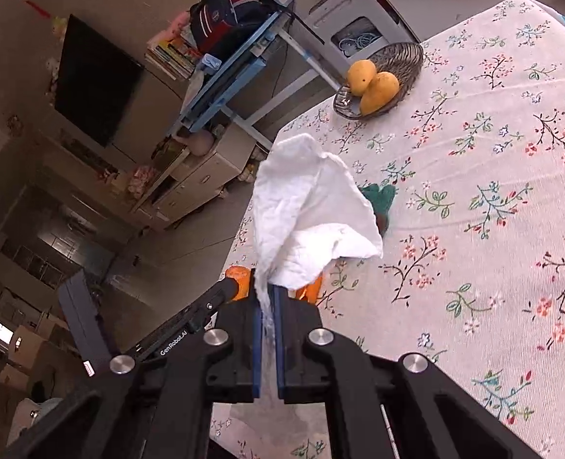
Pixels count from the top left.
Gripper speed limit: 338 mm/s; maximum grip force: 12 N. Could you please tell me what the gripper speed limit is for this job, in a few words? 338 mm/s
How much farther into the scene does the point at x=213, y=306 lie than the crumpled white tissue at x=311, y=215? Looks like 4.9 in.
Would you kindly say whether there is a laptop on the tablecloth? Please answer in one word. No
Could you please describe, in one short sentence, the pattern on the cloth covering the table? It has a pattern of small flowers and leafy sprigs on a pale background.
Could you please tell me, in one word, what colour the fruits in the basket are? Yellow
